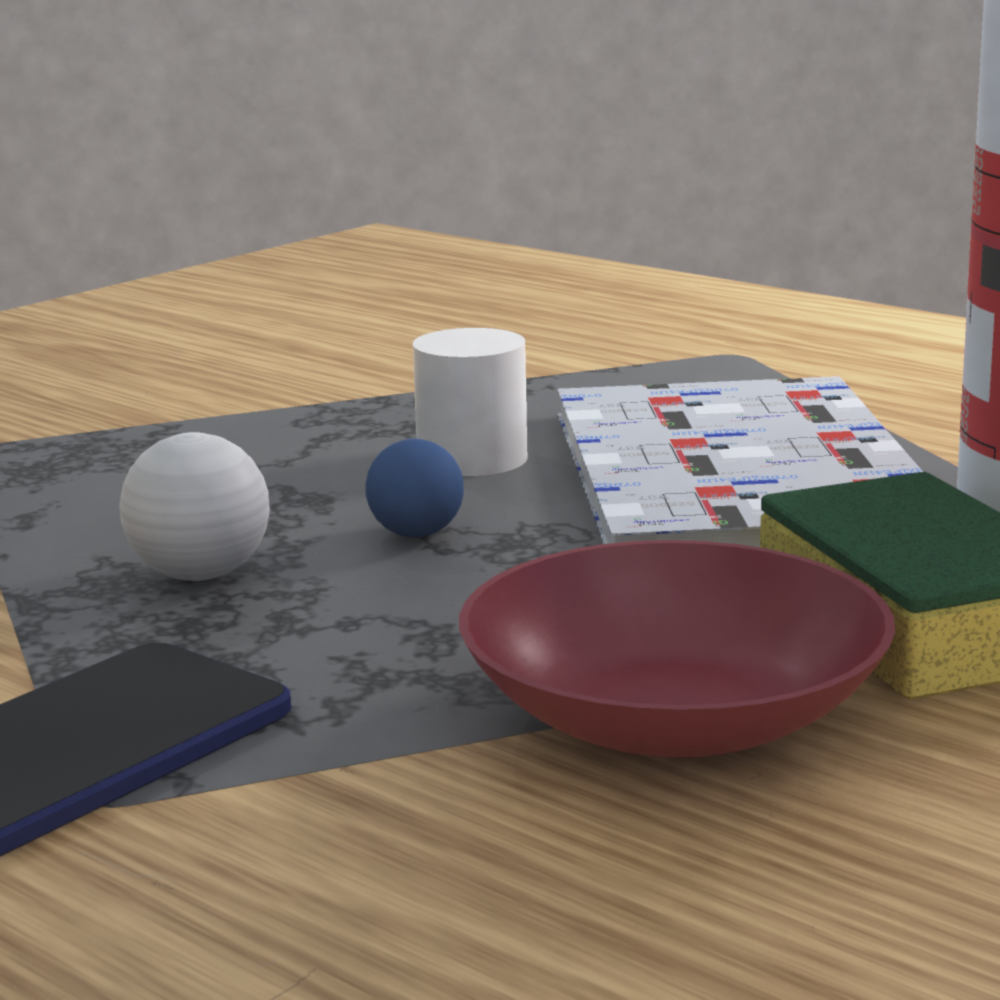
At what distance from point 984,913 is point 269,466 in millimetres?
455

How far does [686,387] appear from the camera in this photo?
3.122 ft

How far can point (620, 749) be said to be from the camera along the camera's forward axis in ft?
1.968

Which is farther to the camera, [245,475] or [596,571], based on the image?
[245,475]

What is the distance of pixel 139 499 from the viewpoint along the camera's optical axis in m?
0.738

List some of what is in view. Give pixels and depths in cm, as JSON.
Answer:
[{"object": "cylinder", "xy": [473, 397], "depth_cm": 86.4}, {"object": "bowl", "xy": [676, 643], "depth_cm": 68.1}]

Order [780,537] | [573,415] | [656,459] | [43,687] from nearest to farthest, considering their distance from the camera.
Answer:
[43,687] → [780,537] → [656,459] → [573,415]

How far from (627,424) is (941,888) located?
0.391m

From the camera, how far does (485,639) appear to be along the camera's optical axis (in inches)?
25.30

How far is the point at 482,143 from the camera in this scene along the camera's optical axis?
12.282ft

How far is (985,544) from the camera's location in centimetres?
67.8

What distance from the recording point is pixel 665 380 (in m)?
1.013

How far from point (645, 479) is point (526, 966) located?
34.6cm

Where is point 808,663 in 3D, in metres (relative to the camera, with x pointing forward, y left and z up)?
(0.654, -0.102, -0.054)

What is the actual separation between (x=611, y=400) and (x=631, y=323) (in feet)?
0.659

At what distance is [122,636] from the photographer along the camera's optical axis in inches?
28.15

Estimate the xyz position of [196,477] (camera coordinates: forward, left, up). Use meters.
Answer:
(0.734, 0.112, 0.008)

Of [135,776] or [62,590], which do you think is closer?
[135,776]
